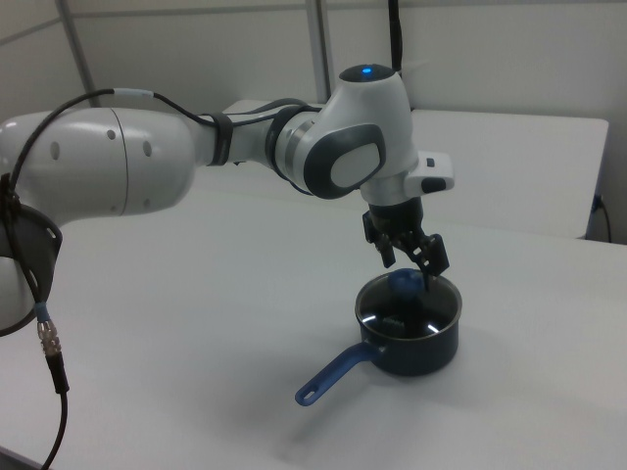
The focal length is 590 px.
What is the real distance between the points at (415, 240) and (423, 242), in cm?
1.2
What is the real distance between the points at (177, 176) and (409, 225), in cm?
35.8
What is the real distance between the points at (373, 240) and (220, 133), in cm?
32.3
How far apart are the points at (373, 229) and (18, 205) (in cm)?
54.4
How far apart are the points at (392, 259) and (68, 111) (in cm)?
55.4
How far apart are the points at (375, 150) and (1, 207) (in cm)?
40.9
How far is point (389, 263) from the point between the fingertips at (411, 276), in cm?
4.5
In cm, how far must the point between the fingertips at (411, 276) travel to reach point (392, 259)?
4.5
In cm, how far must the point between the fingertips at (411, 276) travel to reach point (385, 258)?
5.0
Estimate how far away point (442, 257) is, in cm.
84.0
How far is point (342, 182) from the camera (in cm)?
71.4
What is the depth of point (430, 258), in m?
0.833
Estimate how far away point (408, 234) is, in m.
0.847
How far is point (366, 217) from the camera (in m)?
0.912
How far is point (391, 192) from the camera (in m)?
0.786
